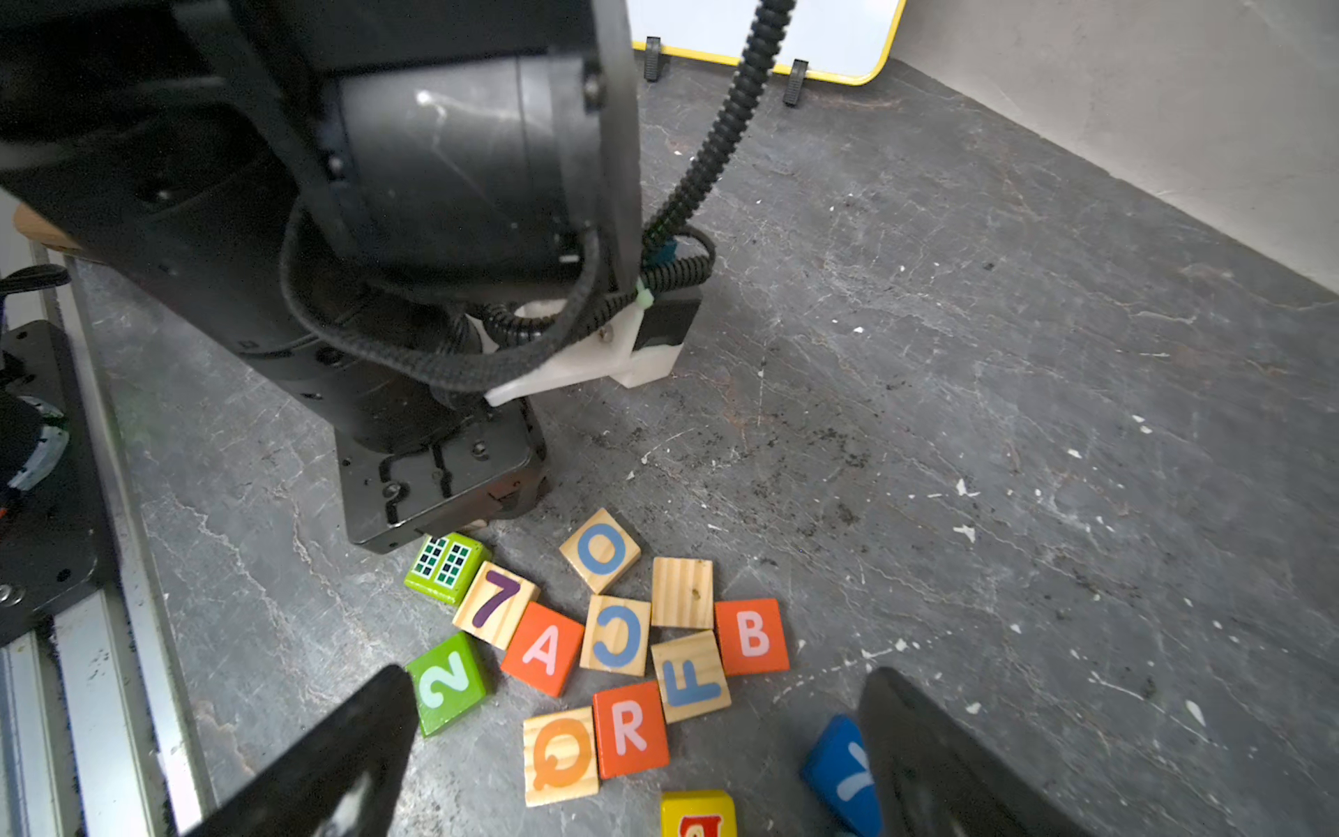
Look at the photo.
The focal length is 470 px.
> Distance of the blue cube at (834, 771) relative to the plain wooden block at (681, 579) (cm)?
approx. 9.4 cm
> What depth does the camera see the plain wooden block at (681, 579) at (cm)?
approx. 22.9 cm
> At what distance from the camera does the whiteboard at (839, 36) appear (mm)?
approx. 403 mm
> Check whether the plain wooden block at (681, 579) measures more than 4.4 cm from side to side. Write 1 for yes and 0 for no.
0
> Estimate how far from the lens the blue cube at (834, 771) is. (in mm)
approx. 193 mm
